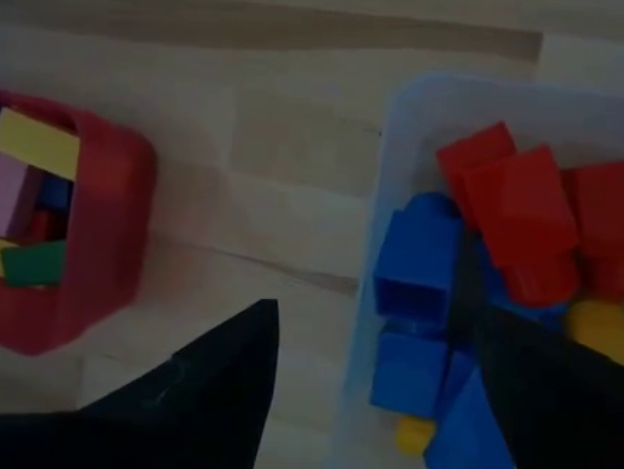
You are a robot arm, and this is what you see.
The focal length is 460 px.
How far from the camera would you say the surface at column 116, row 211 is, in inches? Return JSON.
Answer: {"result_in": 9.9}
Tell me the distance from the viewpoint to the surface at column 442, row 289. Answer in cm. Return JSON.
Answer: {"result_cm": 18.6}
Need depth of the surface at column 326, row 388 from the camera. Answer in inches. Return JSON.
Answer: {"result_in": 10.3}
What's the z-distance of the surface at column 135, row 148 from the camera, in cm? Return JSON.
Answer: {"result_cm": 26.0}
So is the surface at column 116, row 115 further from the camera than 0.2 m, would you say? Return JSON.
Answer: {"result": true}
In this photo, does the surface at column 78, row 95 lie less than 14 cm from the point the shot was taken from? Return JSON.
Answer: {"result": false}
